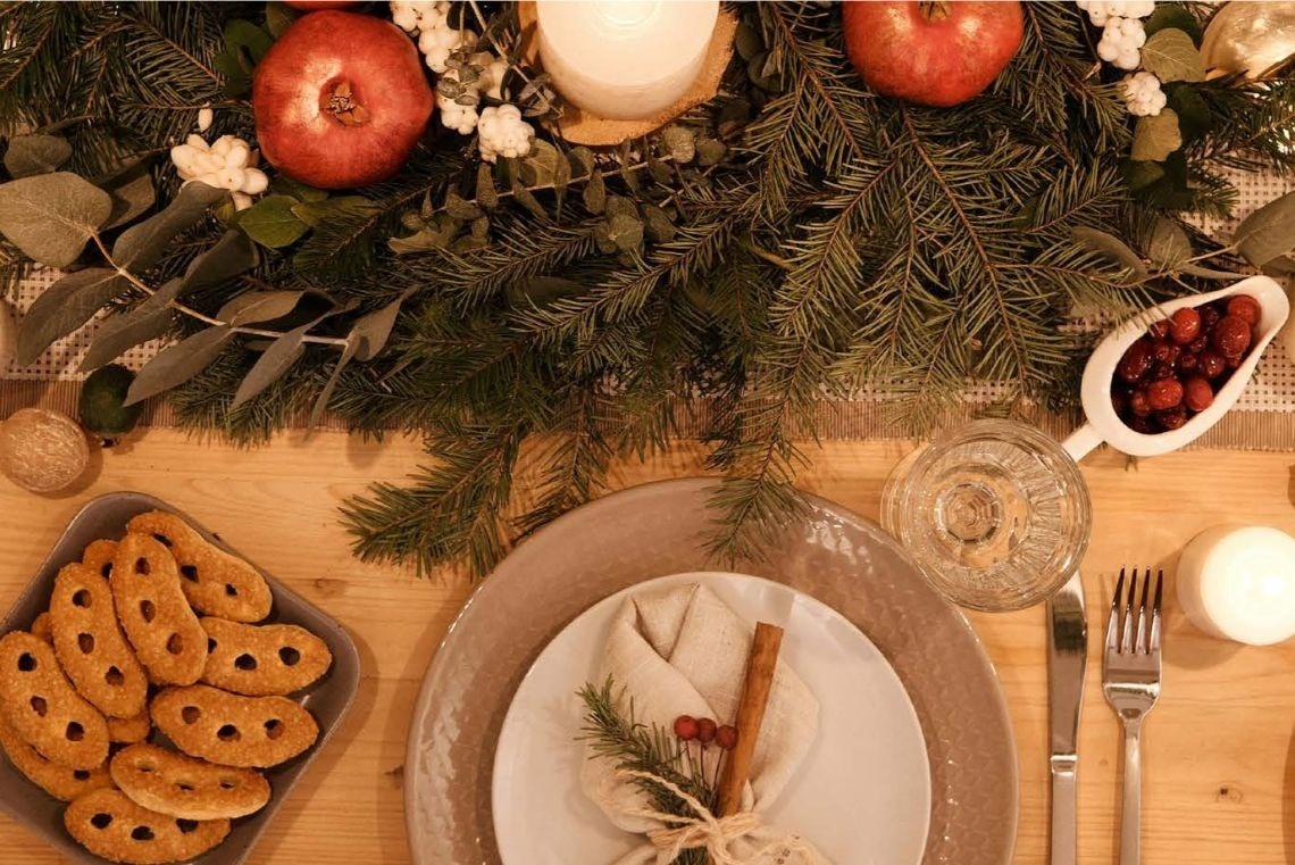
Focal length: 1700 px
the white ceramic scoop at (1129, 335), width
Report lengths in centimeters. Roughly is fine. Approximately 7 centimeters.
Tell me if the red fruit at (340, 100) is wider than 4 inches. No.
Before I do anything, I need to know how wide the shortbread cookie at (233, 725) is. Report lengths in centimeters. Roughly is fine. Approximately 3 centimeters.
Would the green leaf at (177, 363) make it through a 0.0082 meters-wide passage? No.
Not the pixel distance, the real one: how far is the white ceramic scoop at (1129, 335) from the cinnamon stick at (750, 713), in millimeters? Approximately 264 millimeters.
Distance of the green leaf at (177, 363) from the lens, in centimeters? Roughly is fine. Approximately 82 centimeters.
